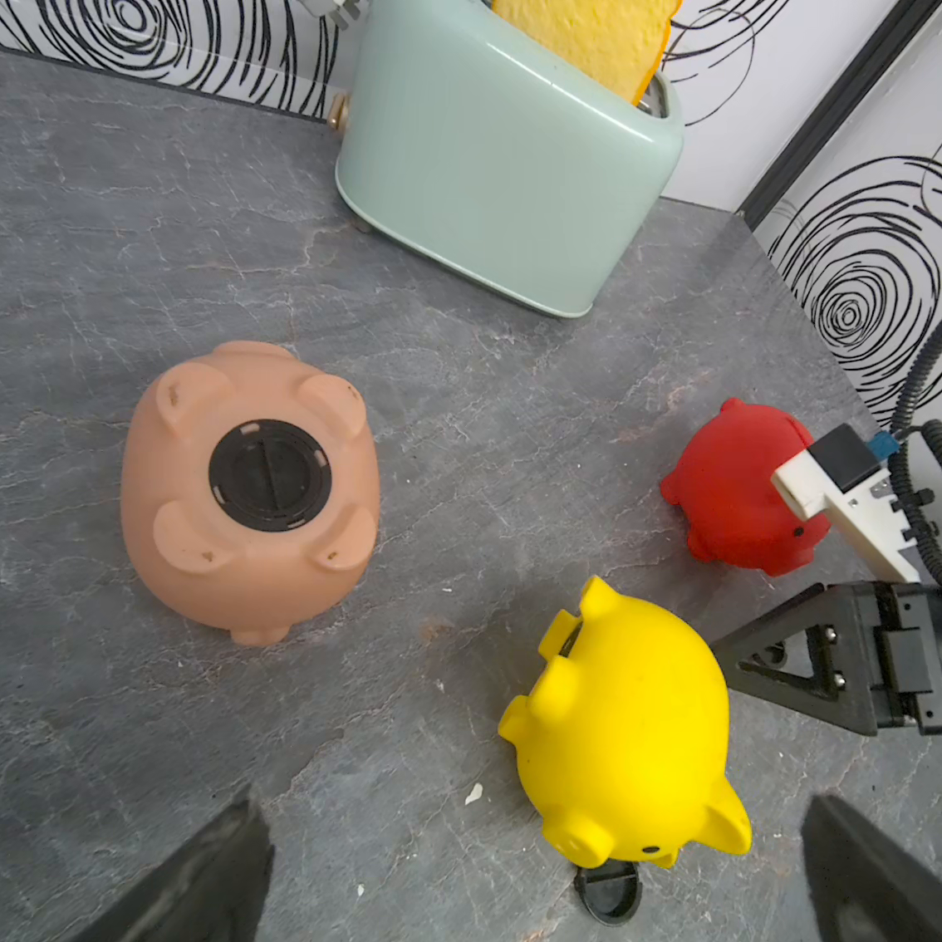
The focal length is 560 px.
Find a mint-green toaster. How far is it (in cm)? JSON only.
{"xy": [502, 164], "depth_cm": 38.1}
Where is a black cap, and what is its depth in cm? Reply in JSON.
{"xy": [269, 472], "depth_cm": 22.1}
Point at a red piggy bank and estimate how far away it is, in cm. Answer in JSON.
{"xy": [746, 531], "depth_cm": 38.7}
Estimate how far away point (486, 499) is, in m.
0.38
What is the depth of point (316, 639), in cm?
28.8
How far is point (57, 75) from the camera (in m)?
0.38
